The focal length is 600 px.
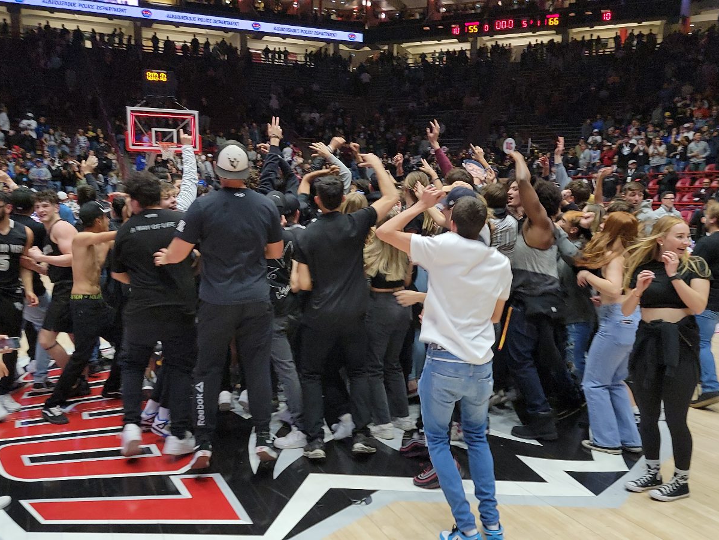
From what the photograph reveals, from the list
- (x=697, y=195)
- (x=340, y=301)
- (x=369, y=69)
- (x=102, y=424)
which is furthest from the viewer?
(x=369, y=69)

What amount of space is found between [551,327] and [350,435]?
64.8 inches

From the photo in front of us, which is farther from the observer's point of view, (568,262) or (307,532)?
(568,262)

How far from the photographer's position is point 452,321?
2.89 metres

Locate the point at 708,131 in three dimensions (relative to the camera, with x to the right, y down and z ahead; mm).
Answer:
(8557, -3390, 15155)

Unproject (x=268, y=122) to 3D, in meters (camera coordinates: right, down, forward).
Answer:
(-3.39, -5.46, 22.24)

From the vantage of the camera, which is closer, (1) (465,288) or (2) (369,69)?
(1) (465,288)

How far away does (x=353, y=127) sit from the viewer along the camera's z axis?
77.2 ft

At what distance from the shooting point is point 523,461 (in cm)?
405

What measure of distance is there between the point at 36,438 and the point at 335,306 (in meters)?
2.47

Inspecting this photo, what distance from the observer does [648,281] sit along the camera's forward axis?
3191mm

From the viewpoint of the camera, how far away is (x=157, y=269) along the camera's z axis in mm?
3833

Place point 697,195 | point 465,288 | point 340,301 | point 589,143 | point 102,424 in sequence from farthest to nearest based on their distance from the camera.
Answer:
point 589,143 → point 697,195 → point 102,424 → point 340,301 → point 465,288

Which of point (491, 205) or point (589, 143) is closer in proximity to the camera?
point (491, 205)

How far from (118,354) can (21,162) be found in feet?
37.4

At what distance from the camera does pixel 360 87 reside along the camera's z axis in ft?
84.3

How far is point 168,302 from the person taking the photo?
3.85 metres

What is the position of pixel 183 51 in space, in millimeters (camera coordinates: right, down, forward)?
(-6844, -8469, 23269)

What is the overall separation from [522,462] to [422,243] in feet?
6.44

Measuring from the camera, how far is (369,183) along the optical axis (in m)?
5.95

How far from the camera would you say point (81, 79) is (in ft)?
65.8

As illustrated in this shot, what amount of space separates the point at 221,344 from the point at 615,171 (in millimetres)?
14403

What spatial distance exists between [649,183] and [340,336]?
13.3 metres
